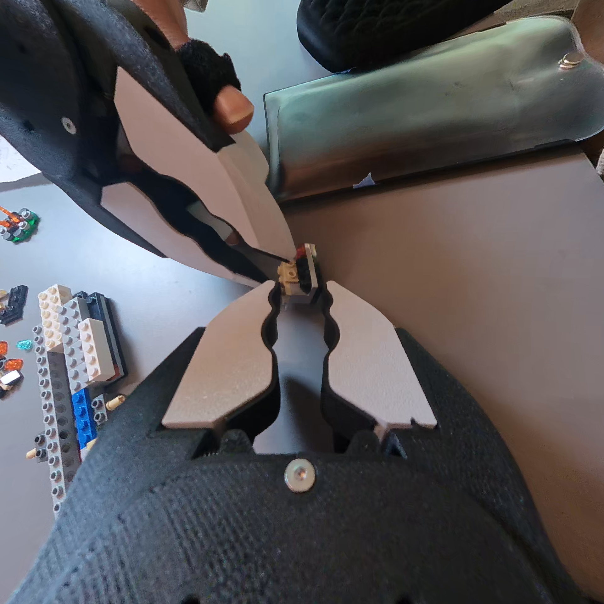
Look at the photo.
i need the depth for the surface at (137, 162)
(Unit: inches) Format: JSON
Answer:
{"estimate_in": 5.1}
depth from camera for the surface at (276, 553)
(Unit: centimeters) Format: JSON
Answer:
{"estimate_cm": 4.0}
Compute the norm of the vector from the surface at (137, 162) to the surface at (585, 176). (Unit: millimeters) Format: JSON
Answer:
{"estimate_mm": 248}
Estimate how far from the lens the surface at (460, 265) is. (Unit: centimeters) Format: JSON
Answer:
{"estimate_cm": 14.5}
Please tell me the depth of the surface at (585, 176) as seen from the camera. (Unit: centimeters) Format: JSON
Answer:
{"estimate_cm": 14.6}
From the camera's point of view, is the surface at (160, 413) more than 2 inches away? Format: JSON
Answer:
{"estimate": true}
